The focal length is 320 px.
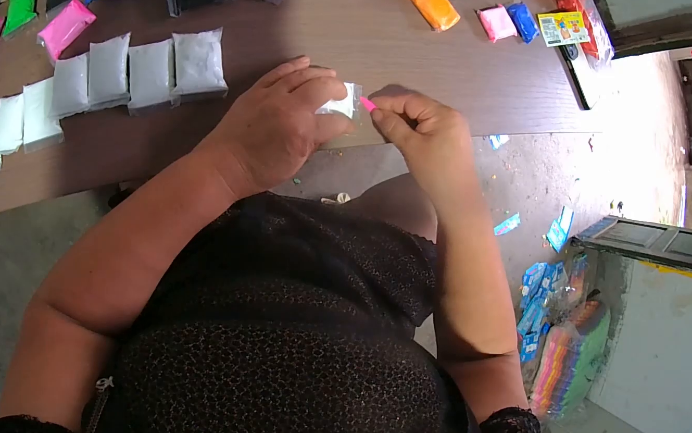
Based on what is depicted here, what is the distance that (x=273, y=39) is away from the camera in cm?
27.9

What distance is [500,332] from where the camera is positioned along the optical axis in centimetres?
29.7

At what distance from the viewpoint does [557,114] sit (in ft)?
1.410

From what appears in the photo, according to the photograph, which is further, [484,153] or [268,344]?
[484,153]

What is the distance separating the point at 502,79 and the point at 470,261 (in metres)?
0.269

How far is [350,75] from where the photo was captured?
308mm

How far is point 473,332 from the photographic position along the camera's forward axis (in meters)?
0.299

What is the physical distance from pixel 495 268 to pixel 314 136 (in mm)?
216

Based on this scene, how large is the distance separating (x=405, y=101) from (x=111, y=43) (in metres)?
0.294

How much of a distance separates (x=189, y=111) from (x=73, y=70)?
13.7cm

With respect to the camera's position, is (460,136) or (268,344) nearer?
(268,344)

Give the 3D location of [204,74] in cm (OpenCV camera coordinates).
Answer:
(-12.6, -12.6, 24.6)

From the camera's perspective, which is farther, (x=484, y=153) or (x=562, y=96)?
(x=484, y=153)

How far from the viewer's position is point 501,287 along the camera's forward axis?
0.298 metres

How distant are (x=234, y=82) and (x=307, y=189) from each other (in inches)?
27.51

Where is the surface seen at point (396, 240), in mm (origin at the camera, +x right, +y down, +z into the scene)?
(76, 36, 482)

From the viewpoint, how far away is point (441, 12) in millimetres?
317

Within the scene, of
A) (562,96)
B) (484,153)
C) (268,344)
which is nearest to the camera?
(268,344)

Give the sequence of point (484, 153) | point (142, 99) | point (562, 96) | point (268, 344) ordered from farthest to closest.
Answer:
1. point (484, 153)
2. point (562, 96)
3. point (142, 99)
4. point (268, 344)

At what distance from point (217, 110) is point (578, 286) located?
1809 millimetres

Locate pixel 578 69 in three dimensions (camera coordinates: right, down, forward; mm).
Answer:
(433, -262, 427)

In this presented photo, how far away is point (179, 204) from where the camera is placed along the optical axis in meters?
0.226

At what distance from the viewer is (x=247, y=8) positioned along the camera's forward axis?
26.3 cm
